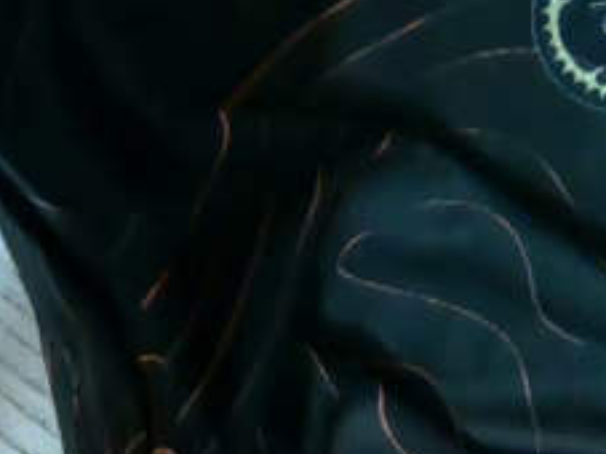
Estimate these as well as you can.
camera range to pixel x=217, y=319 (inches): 7.6
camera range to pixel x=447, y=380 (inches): 8.3
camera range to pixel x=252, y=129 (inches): 7.2
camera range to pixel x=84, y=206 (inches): 7.0
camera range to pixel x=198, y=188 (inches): 7.2
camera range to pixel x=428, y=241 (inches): 7.7
